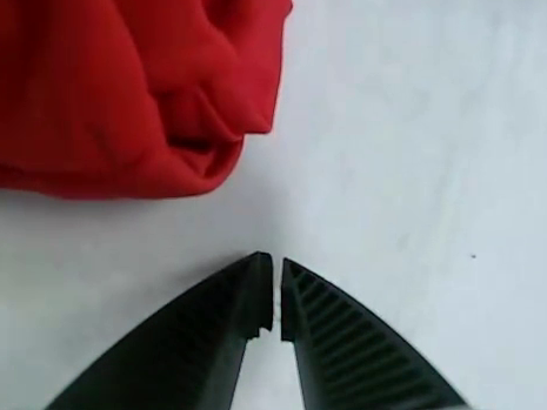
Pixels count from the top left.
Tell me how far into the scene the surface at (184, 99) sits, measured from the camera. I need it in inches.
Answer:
Close to 4.0 inches.
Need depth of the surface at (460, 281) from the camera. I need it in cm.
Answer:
14.1 centimetres, roughly.
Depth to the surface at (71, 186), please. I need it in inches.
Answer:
I'd say 4.4 inches.
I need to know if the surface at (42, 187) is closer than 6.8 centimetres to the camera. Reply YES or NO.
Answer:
NO
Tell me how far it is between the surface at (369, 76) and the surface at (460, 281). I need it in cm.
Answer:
~5.9 centimetres
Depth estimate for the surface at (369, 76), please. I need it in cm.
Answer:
Looks like 12.3 centimetres.
